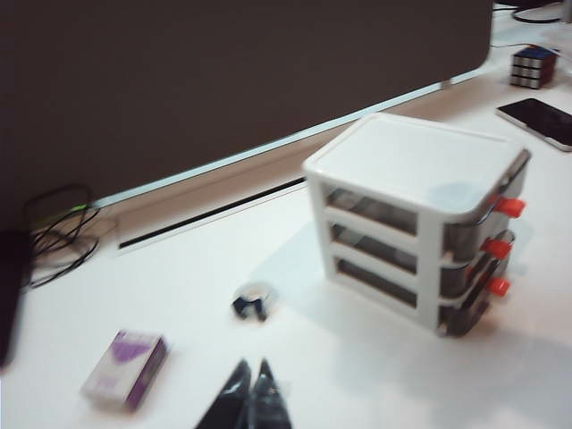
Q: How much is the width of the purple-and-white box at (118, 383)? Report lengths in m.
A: 0.057
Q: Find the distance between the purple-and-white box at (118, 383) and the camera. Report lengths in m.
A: 0.393
